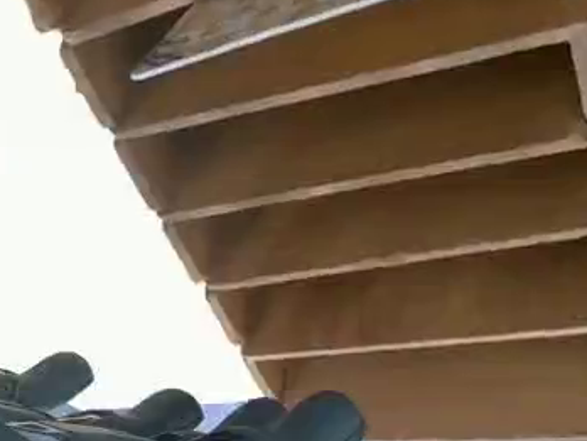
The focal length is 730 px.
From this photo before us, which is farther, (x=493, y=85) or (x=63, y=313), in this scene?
(x=63, y=313)

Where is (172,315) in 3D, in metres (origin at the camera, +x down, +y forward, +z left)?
(0.067, 0.511, 0.087)

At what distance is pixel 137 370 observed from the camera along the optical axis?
0.62 meters

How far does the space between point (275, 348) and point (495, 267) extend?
6.3 cm

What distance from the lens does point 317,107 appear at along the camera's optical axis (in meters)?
0.18

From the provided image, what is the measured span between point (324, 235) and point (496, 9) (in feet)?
0.24

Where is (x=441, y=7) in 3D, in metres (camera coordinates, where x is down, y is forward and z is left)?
(-0.041, 0.148, -0.028)

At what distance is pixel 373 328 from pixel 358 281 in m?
0.02

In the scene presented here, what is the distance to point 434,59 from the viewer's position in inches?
5.62

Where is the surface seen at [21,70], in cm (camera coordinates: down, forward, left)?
(-6.2, 29.0, 11.3)

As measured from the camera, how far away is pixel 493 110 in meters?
0.16

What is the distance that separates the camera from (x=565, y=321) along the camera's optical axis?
0.18 m

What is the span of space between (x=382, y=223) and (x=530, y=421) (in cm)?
6.7

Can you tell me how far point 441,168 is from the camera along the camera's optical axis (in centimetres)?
16.1

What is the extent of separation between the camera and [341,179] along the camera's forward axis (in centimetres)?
16.8

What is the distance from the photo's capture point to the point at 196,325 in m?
0.52

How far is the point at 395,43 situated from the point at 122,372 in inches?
21.08

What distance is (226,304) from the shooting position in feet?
0.68
